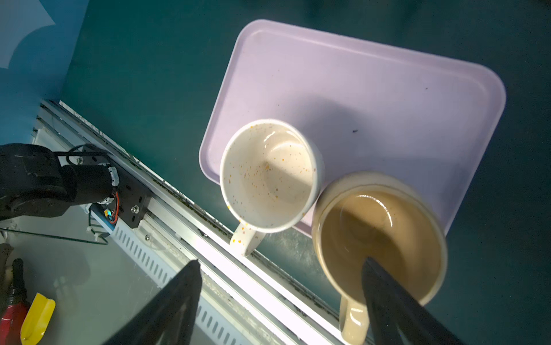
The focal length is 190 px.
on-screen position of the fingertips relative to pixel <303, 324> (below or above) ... Above
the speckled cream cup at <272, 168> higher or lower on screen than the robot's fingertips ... Higher
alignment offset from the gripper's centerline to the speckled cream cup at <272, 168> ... Left by 0.2 cm, down by 3.6 cm
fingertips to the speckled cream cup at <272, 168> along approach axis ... 15.9 cm
